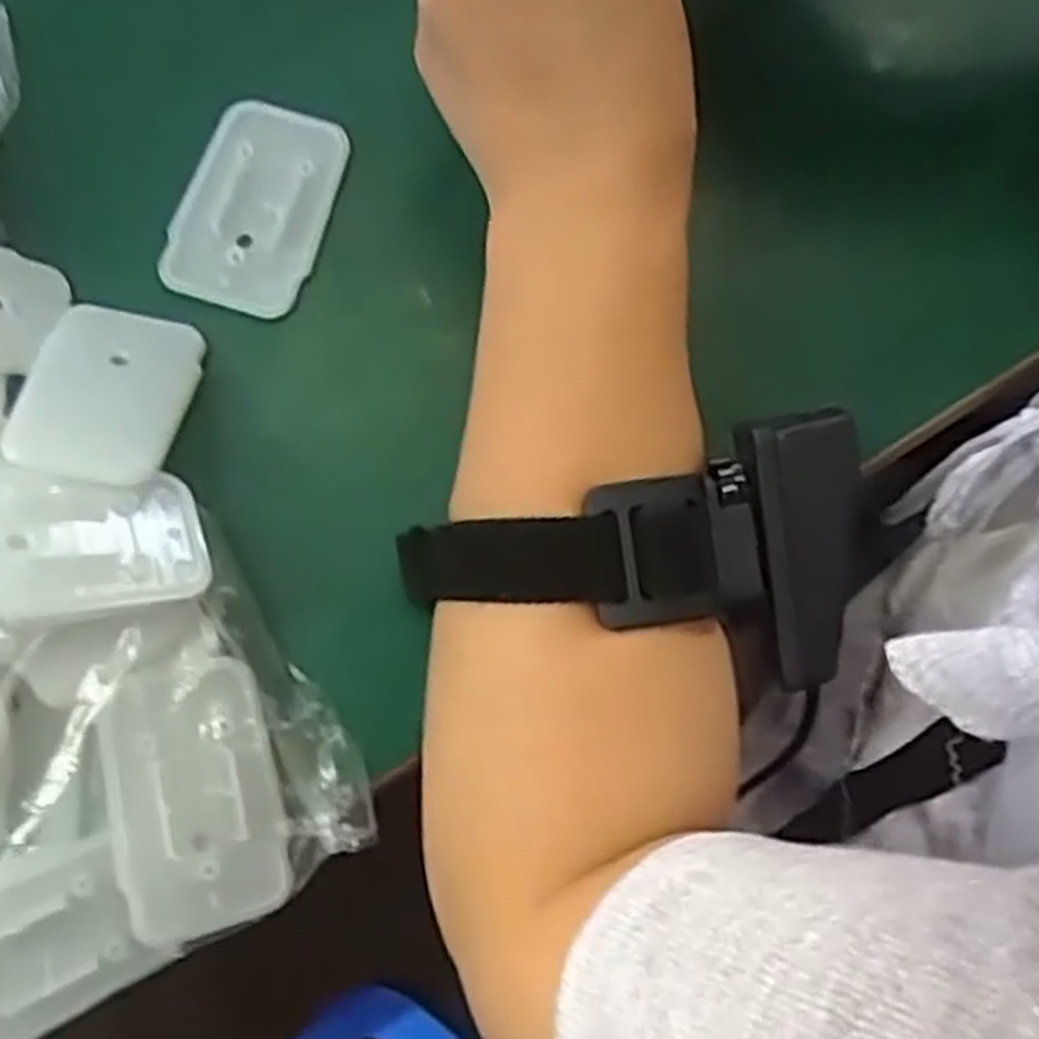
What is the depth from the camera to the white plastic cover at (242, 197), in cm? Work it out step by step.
Edges: (285, 108), (219, 308)
Actual span parallel to the image plane ≈ 6.6 cm
Span in the image = √((285 - 219)² + (308 - 108)²) = 211 px
Focal length ≈ 1070 px
Depth = focal length × actual span / span in the image = 1070 × 6.6 / 211 = 33.5 cm
